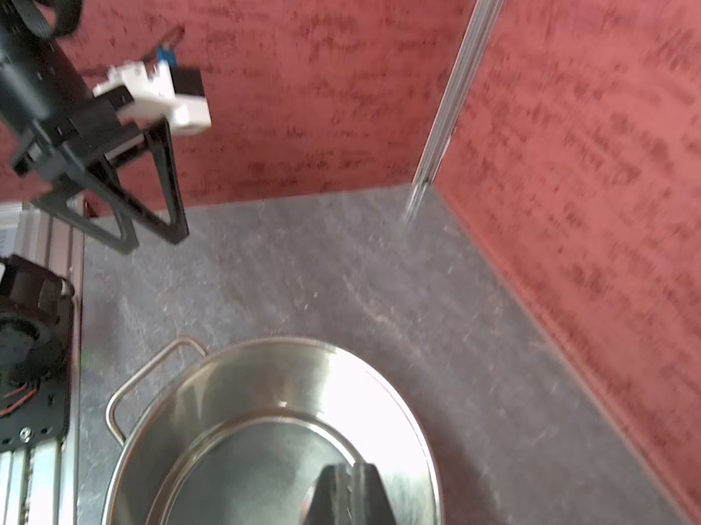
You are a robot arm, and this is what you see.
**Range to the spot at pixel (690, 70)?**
Approximately 0.491 m.

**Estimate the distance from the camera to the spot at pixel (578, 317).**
0.684 m from the camera.

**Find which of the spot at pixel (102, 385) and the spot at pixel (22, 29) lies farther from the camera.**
I think the spot at pixel (102, 385).

